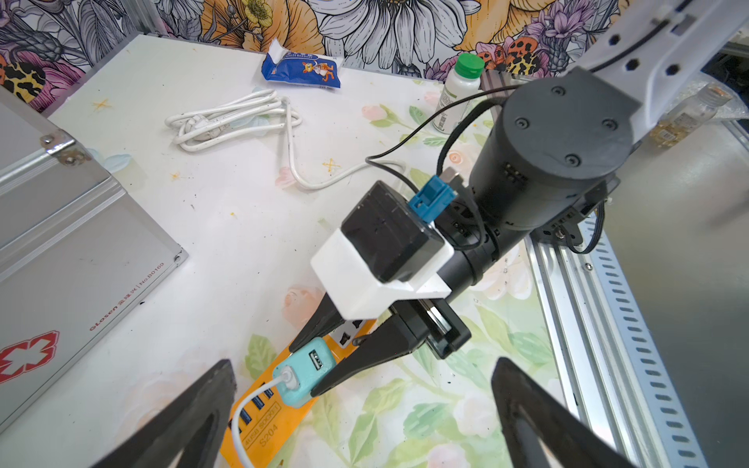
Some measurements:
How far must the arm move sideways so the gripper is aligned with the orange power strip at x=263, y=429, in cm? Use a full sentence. Seen from the wrist camera, the orange power strip at x=263, y=429 is offset from the fingertips by 8.4 cm to the left.
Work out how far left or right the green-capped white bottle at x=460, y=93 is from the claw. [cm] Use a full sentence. Compared with the fingertips, the green-capped white bottle at x=460, y=93 sits off to the side by 14.2 cm to the right.
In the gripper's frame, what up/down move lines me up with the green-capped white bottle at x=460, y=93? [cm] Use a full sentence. The up/down offset of the green-capped white bottle at x=460, y=93 from the tool axis, in the end effector's frame, is 7.7 cm up.
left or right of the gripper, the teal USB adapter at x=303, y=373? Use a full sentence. Compared with the jaws, the teal USB adapter at x=303, y=373 is off to the left.
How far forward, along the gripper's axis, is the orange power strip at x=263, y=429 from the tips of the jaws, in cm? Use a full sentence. The gripper's remaining advance to be level with the orange power strip at x=263, y=429 is 5.8 cm.
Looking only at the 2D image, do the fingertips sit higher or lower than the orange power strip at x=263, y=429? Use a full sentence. The fingertips are higher in the 2D image.
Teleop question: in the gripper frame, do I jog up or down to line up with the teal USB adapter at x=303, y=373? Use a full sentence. For pointing at the teal USB adapter at x=303, y=373, the required vertical shift in the gripper's frame is down.
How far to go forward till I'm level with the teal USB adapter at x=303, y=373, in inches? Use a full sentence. The remaining forward travel before the fingers are even with the teal USB adapter at x=303, y=373 is 2.1 in.
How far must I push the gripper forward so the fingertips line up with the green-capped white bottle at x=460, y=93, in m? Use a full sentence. Along the gripper's pointing direction, the green-capped white bottle at x=460, y=93 lies ahead of the fingertips by 0.379 m.
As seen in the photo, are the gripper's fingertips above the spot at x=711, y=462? Yes.
